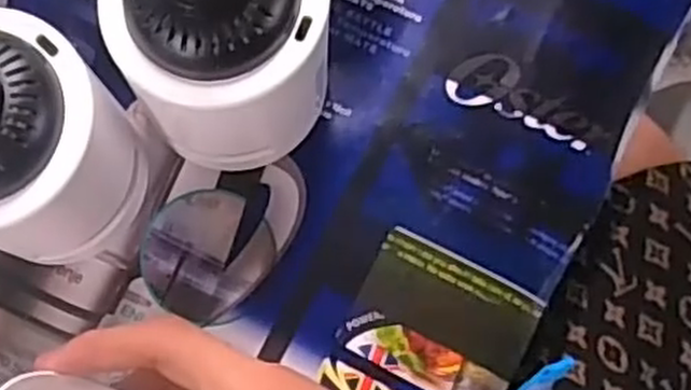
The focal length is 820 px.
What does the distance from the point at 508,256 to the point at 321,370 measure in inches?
3.50

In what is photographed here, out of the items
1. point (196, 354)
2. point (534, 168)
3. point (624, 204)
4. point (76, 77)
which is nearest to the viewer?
point (76, 77)

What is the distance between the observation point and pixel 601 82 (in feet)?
1.184

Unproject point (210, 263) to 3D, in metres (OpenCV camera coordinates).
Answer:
(-0.057, 0.029, 0.340)

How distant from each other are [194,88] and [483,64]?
0.147 m

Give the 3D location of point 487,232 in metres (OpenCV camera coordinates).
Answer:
(0.056, 0.015, 0.349)

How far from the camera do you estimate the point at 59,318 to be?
13.06 inches

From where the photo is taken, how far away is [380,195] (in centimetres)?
34.8

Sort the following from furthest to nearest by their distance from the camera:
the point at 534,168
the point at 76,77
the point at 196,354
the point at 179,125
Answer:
the point at 534,168 > the point at 179,125 > the point at 196,354 > the point at 76,77

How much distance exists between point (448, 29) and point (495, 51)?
21 mm

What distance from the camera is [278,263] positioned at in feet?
1.121

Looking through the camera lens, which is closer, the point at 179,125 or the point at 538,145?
the point at 179,125

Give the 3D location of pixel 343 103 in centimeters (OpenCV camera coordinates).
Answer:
(-0.1, -3.8, 35.2)

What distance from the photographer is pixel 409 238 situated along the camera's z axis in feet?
1.134

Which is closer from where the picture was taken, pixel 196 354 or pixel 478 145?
pixel 196 354

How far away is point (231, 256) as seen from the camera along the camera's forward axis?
0.342 m

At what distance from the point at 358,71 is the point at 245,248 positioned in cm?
8.9

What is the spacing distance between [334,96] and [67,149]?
0.439 feet

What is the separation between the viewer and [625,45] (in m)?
0.366

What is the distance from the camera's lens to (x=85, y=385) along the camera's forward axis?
0.289 metres

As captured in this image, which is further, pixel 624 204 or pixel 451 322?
pixel 624 204

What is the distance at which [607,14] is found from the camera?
0.365 metres

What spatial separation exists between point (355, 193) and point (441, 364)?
0.077 meters
